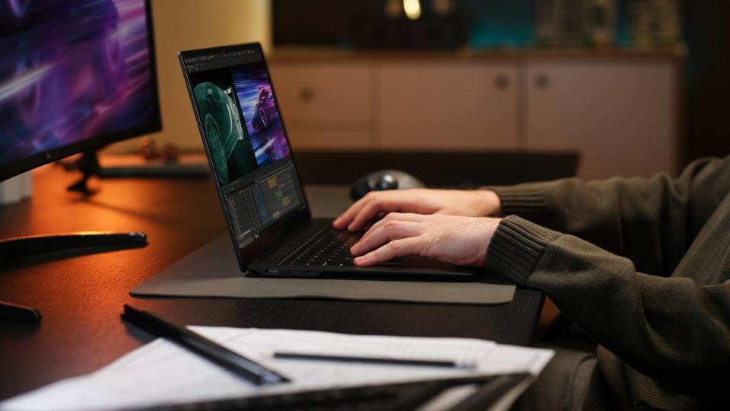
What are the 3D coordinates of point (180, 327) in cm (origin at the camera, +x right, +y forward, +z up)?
(-16, 79, -11)

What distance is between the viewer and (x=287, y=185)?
1.28 m

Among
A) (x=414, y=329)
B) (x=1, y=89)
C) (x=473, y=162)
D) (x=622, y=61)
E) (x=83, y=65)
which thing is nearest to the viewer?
(x=414, y=329)

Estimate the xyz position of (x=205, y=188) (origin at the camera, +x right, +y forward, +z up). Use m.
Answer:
(-0.30, 1.73, 0.03)

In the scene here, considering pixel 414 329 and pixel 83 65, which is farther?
pixel 83 65

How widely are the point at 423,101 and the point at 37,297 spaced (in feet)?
9.52

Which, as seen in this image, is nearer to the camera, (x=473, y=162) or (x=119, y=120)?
(x=119, y=120)

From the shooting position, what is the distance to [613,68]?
142 inches

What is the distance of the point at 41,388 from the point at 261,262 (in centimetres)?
39

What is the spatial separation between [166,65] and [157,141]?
21 centimetres

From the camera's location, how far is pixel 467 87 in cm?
372

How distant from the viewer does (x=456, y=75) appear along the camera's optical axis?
3.71 metres

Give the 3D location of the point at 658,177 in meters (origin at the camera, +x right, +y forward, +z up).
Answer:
(0.46, 1.45, 0.04)

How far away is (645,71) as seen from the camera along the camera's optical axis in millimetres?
3584

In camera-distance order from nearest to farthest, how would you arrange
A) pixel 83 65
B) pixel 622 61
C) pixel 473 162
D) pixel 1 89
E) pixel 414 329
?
1. pixel 414 329
2. pixel 1 89
3. pixel 83 65
4. pixel 473 162
5. pixel 622 61

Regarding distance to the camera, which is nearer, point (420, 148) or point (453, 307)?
point (453, 307)

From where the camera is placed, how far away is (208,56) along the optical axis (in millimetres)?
1090

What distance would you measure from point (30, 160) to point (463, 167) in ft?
3.49

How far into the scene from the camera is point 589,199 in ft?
4.48

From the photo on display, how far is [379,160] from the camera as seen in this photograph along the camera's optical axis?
216cm

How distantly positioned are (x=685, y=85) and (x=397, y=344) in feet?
11.6

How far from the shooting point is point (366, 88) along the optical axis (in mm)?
3779

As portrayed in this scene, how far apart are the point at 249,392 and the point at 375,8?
11.8ft
